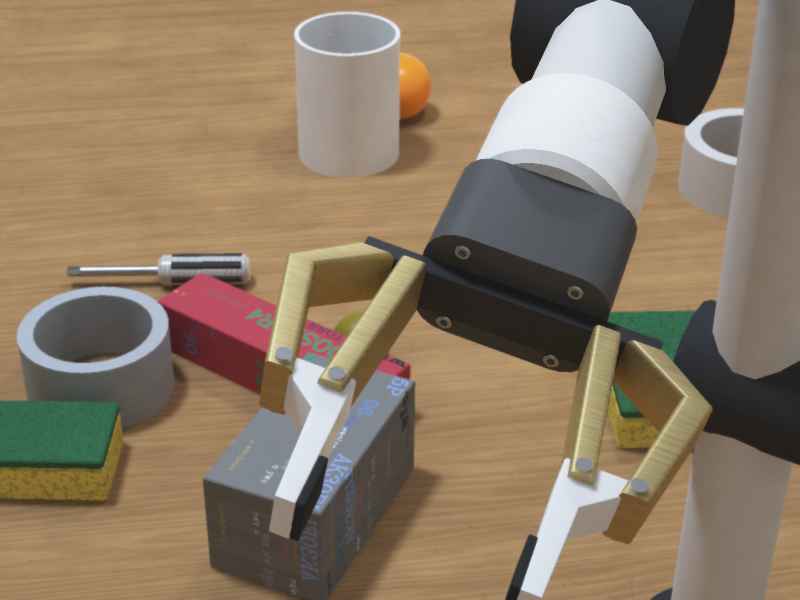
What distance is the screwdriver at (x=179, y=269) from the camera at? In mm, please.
approx. 1065mm

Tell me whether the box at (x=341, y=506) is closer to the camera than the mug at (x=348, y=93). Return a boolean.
true

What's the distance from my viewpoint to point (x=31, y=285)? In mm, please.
approx. 1079mm

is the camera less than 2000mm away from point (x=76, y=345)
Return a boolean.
true

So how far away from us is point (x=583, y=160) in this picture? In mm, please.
approx. 442mm

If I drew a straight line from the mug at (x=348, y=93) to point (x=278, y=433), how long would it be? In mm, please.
approx. 414mm

